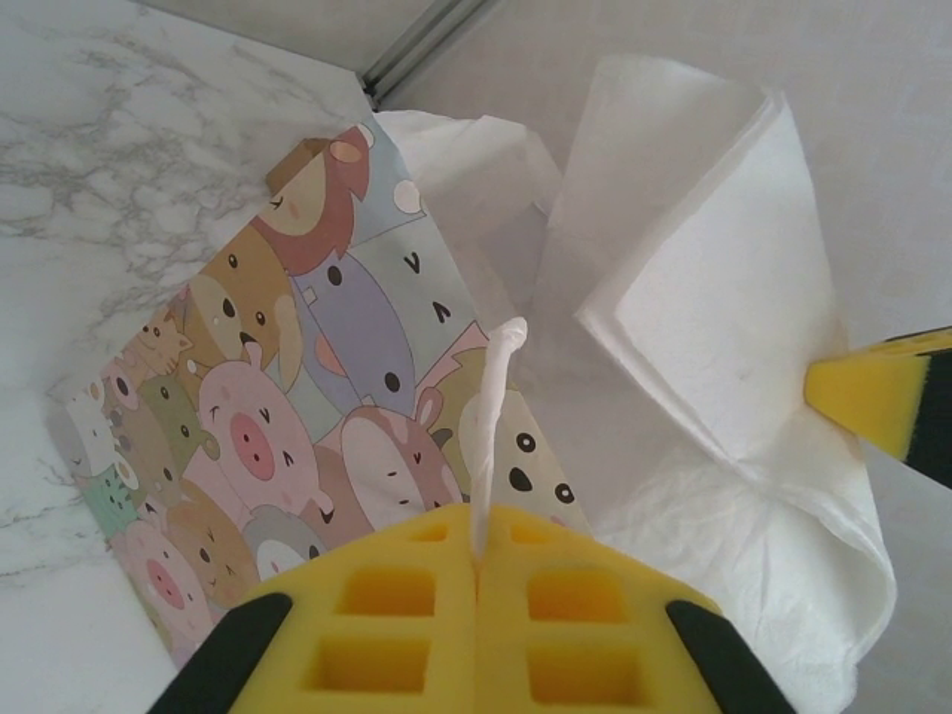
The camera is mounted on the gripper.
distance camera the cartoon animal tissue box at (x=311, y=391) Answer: roughly 19.2 centimeters
